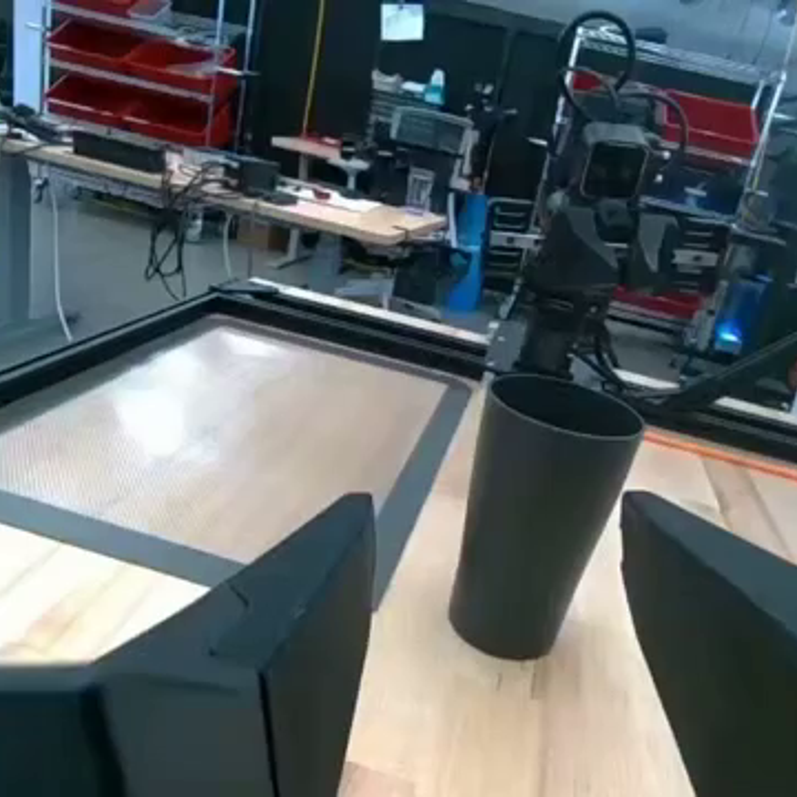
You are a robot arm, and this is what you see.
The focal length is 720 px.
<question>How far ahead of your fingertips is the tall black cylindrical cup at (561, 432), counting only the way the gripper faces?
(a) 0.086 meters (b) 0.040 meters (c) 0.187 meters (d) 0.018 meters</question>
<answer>c</answer>
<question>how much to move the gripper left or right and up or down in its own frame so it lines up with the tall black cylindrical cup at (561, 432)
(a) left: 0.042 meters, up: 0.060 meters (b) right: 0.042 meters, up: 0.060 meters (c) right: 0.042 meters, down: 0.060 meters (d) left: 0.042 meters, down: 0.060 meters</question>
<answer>c</answer>
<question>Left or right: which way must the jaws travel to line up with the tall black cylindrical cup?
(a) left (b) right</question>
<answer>b</answer>
